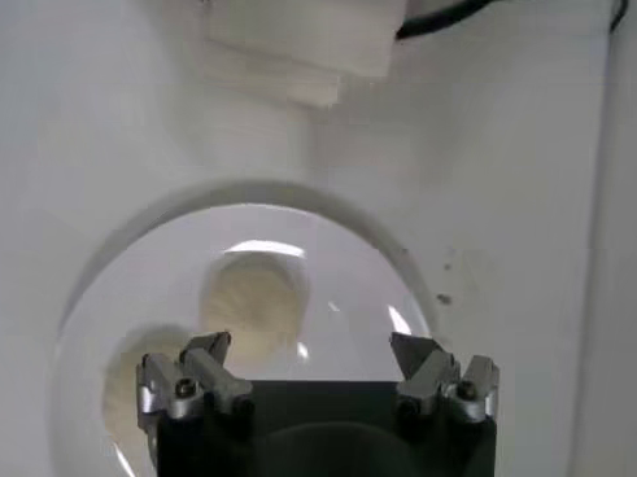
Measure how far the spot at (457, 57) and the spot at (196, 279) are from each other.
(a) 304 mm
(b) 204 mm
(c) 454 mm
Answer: a
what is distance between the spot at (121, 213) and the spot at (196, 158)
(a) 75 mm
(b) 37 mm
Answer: a
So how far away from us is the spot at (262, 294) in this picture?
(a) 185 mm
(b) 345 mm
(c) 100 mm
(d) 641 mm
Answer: b
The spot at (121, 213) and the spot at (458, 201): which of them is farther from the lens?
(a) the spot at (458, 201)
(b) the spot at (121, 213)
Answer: a
